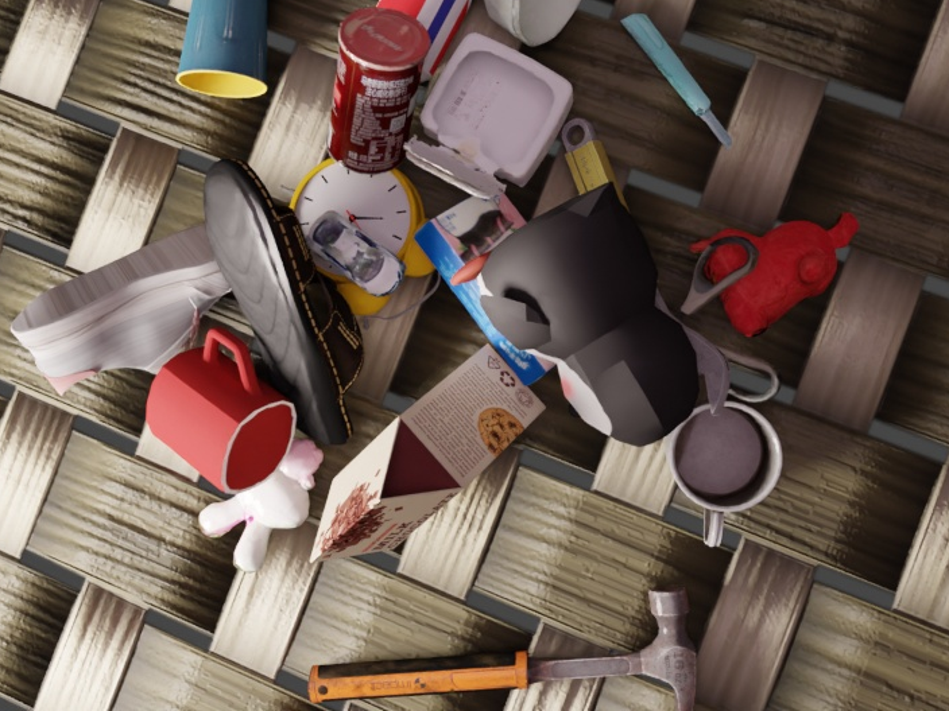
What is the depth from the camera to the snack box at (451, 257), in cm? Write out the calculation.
Edge pixels: (436, 216), (551, 368)
Real span parallel to the image plane ≈ 15.6 cm
Span in pixels = √((551 − 436)² + (368 − 216)²) = 191 px
Focal length ≈ 1240 px
Distance from the camera = focal length × real span ÷ span in pixels = 1240 × 15.6 ÷ 191 = 101.3 cm
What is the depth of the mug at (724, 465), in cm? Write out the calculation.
Edge pixels: (685, 496), (765, 417)
Real span parallel to the image plane ≈ 8.9 cm
Span in pixels = √((765 − 685)² + (496 − 417)²) = 112 px
Distance from the camera = focal length × real span ÷ span in pixels = 1240 × 8.9 ÷ 112 = 98.5 cm
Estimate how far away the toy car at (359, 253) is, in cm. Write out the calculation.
Edge pixels: (309, 223), (393, 289)
Real span parallel to the image plane ≈ 8.7 cm
Span in pixels = √((393 − 309)² + (289 − 223)²) = 107 px
Distance from the camera = focal length × real span ÷ span in pixels = 1240 × 8.7 ÷ 107 = 100.8 cm
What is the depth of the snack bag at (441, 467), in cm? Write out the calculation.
Edge pixels: (310, 558), (517, 377)
Real span parallel to the image plane ≈ 20.9 cm
Span in pixels = √((517 − 310)² + (558 − 377)²) = 275 px
Distance from the camera = focal length × real span ÷ span in pixels = 1240 × 20.9 ÷ 275 = 94.2 cm
